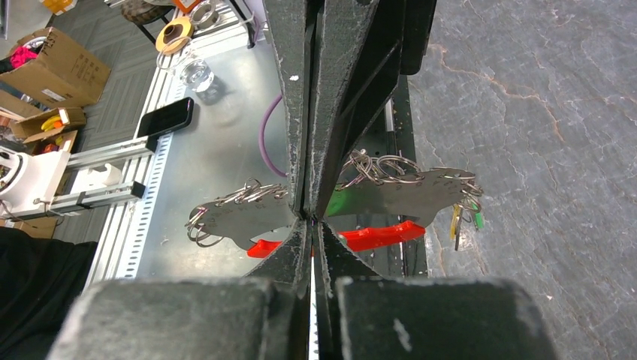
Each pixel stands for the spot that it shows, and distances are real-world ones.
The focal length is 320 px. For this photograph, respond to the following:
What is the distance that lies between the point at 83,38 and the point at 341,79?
160.36 inches

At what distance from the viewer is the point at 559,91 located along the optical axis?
1.438 feet

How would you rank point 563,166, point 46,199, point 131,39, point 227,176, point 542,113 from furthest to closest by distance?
point 131,39 > point 46,199 > point 227,176 > point 542,113 > point 563,166

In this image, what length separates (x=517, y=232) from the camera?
0.387m

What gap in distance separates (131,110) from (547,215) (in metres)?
2.542

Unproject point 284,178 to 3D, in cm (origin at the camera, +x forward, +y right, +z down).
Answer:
(54.3, -5.5, -0.3)

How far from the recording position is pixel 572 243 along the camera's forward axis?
0.361 meters

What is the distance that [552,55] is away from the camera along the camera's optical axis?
0.463 metres

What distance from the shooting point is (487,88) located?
0.478 m

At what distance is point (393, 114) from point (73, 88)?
2.731 meters

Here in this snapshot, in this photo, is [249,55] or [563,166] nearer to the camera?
[563,166]

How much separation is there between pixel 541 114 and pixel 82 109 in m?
3.040

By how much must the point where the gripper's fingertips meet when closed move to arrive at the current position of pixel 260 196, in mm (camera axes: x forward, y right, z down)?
(12, -26, -10)

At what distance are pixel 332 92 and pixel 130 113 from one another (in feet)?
8.468

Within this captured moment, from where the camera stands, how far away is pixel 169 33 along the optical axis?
0.872 m

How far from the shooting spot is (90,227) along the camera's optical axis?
1949 millimetres

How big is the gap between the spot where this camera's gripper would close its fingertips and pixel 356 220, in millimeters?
321

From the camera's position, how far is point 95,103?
252.0cm

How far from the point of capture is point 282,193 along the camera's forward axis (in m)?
0.161

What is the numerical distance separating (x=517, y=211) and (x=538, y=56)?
0.246 metres

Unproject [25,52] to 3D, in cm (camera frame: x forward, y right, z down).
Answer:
(228.3, -207.0, -91.1)

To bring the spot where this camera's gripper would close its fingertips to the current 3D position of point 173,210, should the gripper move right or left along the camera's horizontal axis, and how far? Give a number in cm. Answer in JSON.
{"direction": "left", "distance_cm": 26.6}

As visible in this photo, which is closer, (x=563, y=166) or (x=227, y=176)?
(x=563, y=166)

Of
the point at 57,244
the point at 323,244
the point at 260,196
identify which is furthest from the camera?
the point at 57,244

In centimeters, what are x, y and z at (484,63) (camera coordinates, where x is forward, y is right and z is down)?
(49.9, 25.9, -18.3)

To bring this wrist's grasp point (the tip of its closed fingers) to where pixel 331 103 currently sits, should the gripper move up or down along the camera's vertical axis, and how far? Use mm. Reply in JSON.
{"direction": "up", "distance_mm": 43}

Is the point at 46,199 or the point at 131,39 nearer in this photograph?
the point at 46,199
